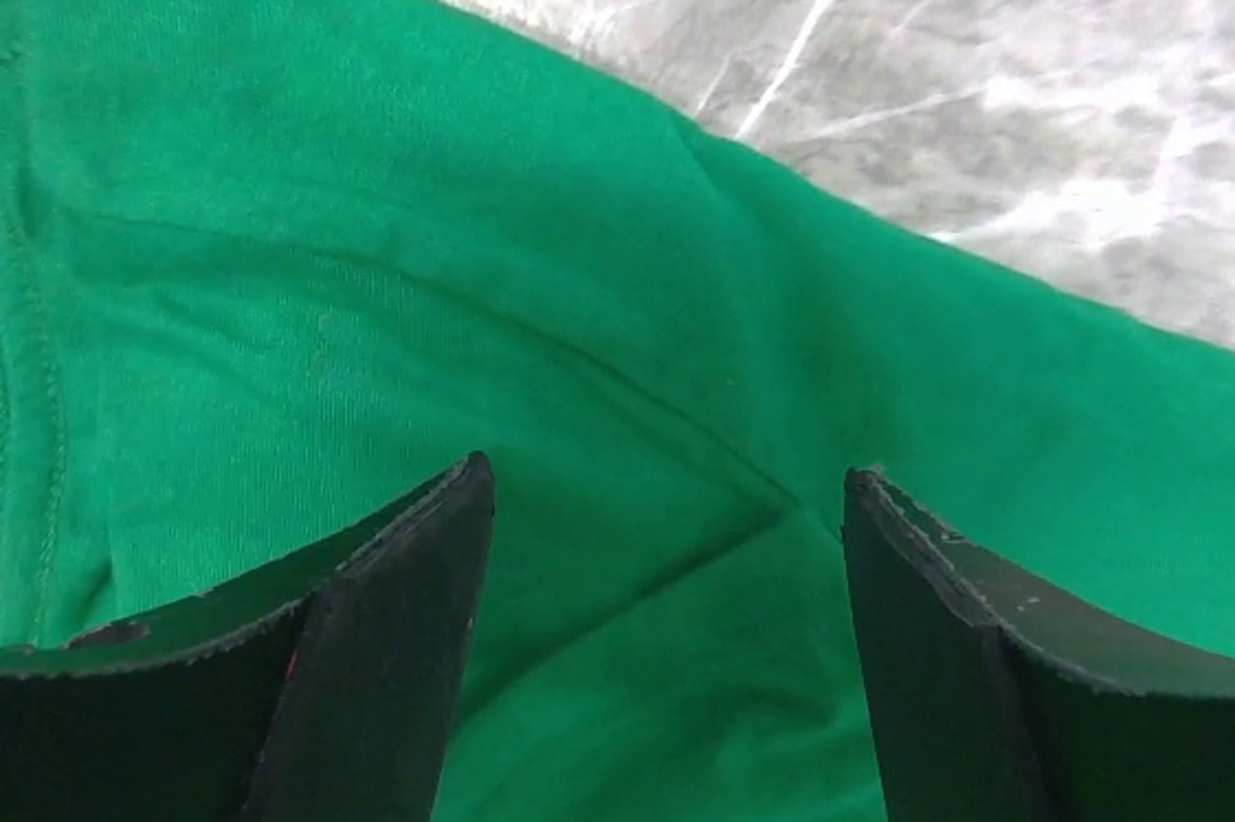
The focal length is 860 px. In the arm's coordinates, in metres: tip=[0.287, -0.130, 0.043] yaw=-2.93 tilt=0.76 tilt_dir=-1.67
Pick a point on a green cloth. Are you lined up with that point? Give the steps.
Green cloth: at (335, 234)
Where the gripper would land, going straight down: (638, 450)
Gap right in the image ~ -0.054 m
Gap up in the image ~ 0.042 m
Image right, in the arm's axes = (cos(yaw), sin(yaw)) = (cos(-2.93), sin(-2.93)) = (-0.978, -0.210)
Image up, in the arm's axes = (-sin(yaw), cos(yaw)) = (0.210, -0.978)
Move = gap right * image right + gap up * image up = -0.054 * (-0.978, -0.210) + 0.042 * (0.210, -0.978) = (0.062, -0.030) m
Target = tip + move = (0.287, -0.130) + (0.062, -0.030) = (0.349, -0.160) m
Distance to move = sqrt(0.062**2 + (-0.030)**2) = 0.069 m
Lined up (within 0.02 m)? 0.069 >= 0.02, so no
